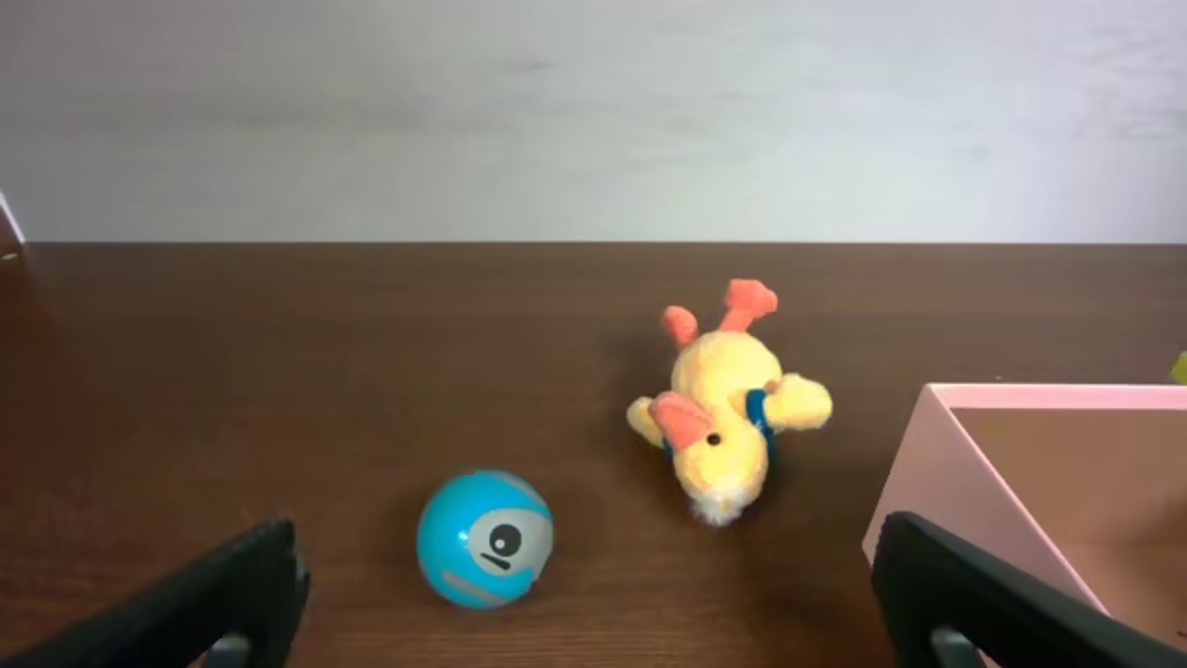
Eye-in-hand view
Prompt: Cutting a strip off one side of this photo to lose the blue ball but keep the yellow plush duck, which side should I cut, right or left?
Response: left

Prompt: If a tracker's offset is estimated x minus true x (rightward positive), and it put the estimate on the blue ball when the truth was the yellow plush duck, is the offset positive or negative?
Response: negative

